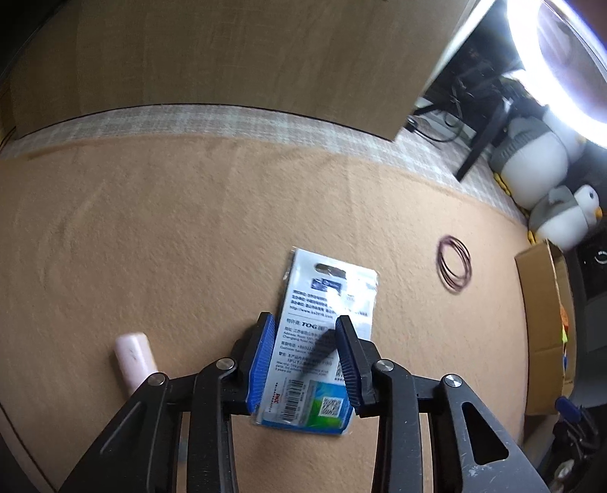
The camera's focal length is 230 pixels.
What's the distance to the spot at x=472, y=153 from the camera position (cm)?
23.2 centimeters or so.
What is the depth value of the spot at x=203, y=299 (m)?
The depth is 0.120 meters.
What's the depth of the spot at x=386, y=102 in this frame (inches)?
Approximately 7.6 inches.
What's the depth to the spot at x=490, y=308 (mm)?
Maybe 187 millimeters.
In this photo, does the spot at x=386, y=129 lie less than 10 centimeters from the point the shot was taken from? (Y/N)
N
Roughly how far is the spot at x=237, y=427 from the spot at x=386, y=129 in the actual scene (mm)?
Around 295 millimeters.
